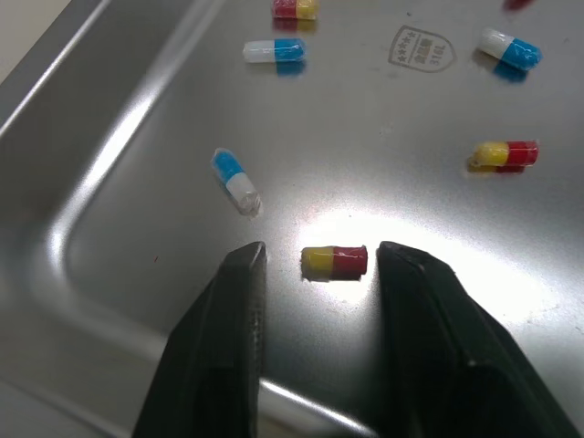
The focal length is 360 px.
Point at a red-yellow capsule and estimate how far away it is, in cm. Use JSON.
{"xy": [335, 261], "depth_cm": 9.8}
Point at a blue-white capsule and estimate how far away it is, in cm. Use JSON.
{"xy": [234, 180], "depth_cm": 10.8}
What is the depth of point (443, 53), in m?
0.131
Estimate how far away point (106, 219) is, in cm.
11.4
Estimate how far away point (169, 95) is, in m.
0.132
